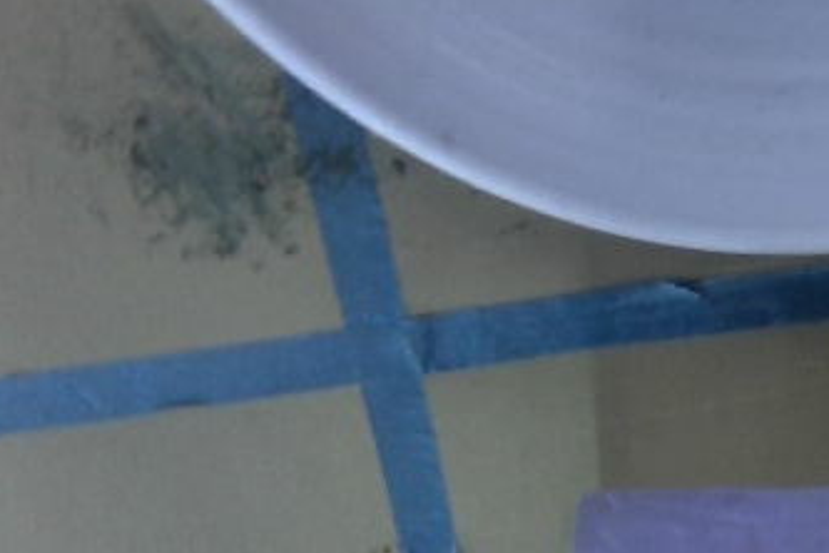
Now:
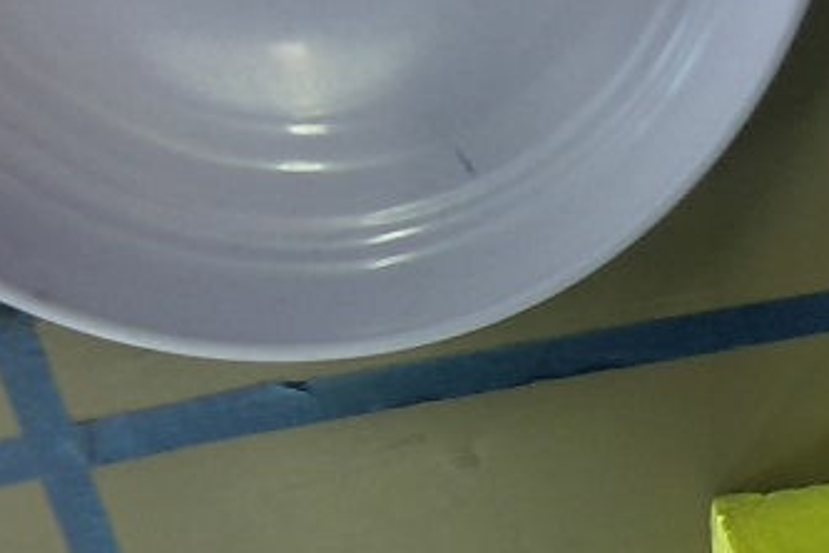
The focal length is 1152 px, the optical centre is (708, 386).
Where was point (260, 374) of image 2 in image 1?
[647, 269]
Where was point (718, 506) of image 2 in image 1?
out of view
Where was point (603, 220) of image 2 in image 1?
out of view
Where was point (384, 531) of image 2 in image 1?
[761, 474]
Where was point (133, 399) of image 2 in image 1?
[488, 291]
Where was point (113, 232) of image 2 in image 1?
[520, 66]
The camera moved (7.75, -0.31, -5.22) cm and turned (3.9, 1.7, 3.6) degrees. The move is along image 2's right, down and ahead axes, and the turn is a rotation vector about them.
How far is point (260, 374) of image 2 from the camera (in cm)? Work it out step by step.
Match in image 1: (647, 269)
Lens distortion: small
Corrected for the turn = (647, 269) rotated by (-3.9, -1.7, -3.6) degrees = (608, 353)
Parallax in x = 608 − 260 = 348 px
Pixels from centre = 608 − 708 = -100 px
Depth = (focal length × move right − pixels from centre × move ahead) / parallax = (1152 × 7.75 − (-100) × (-5.22)) / 348 = (8928 − 522) / 348 = 8406 / 348 = 24.2 cm
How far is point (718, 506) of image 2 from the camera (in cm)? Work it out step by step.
Match in image 1: out of view, so can't triangulate
Depth by eye ≈ 26.5 cm
